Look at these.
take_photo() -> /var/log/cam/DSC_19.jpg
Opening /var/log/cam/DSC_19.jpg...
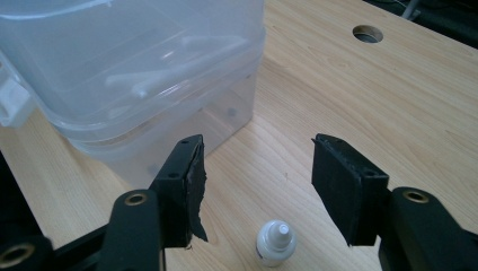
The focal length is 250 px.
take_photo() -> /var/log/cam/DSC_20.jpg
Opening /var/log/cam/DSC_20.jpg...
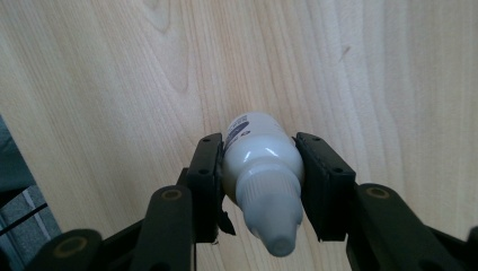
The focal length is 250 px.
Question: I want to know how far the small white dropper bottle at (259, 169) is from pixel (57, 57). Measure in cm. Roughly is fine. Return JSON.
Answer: {"result_cm": 15}

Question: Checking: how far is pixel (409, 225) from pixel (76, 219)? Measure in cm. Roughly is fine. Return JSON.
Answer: {"result_cm": 20}

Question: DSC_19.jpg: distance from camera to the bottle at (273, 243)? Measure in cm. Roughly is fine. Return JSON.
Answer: {"result_cm": 17}

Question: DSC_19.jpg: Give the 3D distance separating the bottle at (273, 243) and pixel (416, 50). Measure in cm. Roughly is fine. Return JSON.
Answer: {"result_cm": 39}

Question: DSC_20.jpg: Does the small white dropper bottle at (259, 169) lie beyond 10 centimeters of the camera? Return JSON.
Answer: {"result": false}

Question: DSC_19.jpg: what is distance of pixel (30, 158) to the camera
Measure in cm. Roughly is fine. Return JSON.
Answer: {"result_cm": 29}

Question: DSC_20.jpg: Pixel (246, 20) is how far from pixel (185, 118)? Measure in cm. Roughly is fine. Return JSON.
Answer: {"result_cm": 7}

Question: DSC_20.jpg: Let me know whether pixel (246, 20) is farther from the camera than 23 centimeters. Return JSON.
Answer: {"result": false}

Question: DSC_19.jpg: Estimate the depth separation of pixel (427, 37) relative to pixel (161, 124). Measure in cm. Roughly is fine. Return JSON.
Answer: {"result_cm": 21}

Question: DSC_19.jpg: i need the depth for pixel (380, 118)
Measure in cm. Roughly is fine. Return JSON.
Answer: {"result_cm": 31}

